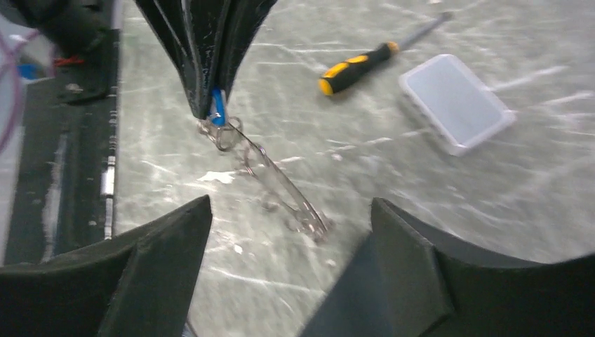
The depth of the spot at pixel (362, 211) is 0.312 m.
From the lens, the spot at pixel (271, 30) is about 0.408 m away.
The 3D distance between the spot at pixel (92, 45) and the spot at pixel (162, 185) comes to 0.235 m.
In this image, the depth of the spot at pixel (162, 185) is roughly 0.343 m.
The camera depth at the spot at pixel (92, 45) is 0.409 m.
The z-distance from the camera to the spot at pixel (294, 25) is 0.407 m.
